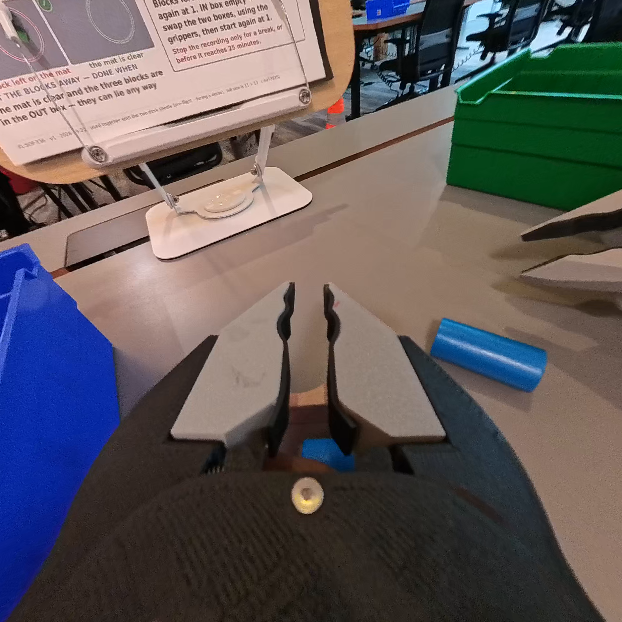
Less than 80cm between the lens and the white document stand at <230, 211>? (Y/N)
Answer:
Y
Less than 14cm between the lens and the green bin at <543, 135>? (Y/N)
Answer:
N
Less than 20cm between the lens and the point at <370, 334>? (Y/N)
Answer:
Y
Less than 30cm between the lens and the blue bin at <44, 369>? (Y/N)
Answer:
Y
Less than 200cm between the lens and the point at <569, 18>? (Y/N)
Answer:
N
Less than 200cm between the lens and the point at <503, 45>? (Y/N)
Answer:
N
